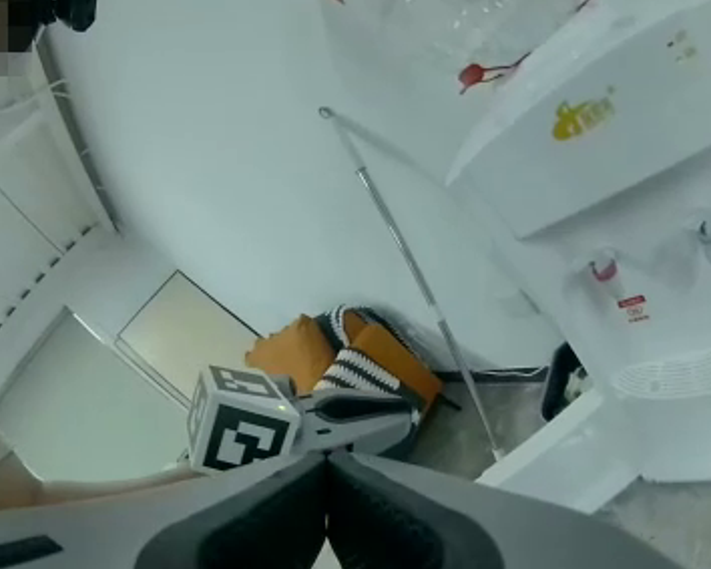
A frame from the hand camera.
1. How much is the distance from pixel (272,39) to pixel (59,190)? Give it in inches. Tell me briefly.
Best guess: 108.4 inches.
2. Work out how far pixel (83,264) is from the camera's viewpoint. Give it in inches. Tell me briefly.
Roughly 103.0 inches.
3. I wonder if pixel (59,190) is further away from the camera than pixel (515,280).
Yes
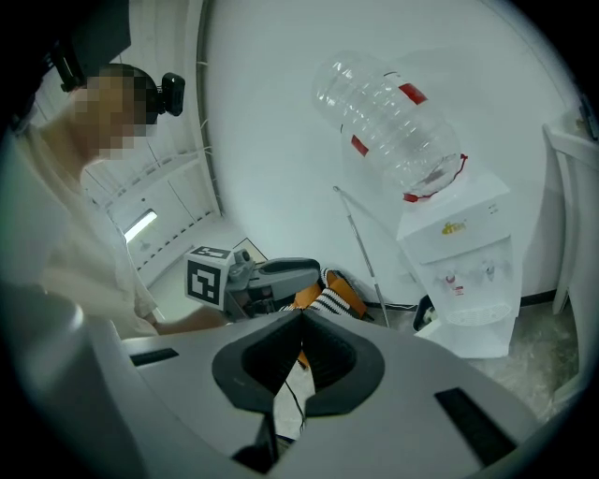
4. How much is the distance from pixel (373,192) to pixel (295,129)? Give it in inches. Tell me briefly.
Best guess: 21.1 inches.
5. Work out how far pixel (295,129) is from the camera's viewpoint. Give it in inches. Tell me briefly.
Roughly 25.7 inches.
6. I wonder if pixel (334,214) is further away from the camera than pixel (260,224).
No
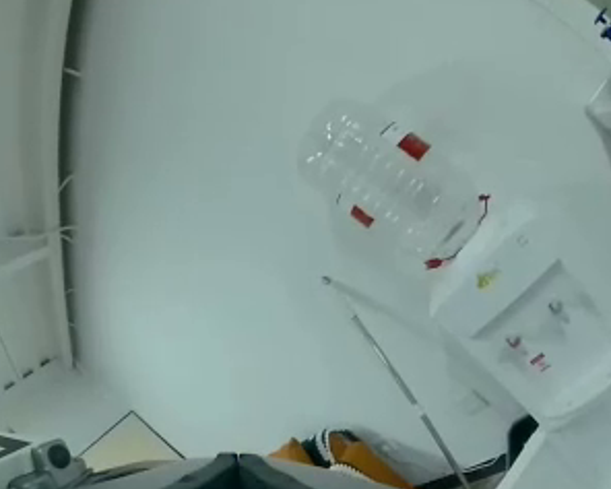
7. How much is the distance from pixel (323,353) to pixel (31,415)? Give it in inches. Tell me briefly.
Best guess: 129.5 inches.
8. Work out how far pixel (116,104) is from the camera's viewpoint. Give it in inches. Tell me briefly.
Roughly 51.4 inches.
9. I wonder if pixel (31,415) is further away from the camera than pixel (428,149).
Yes
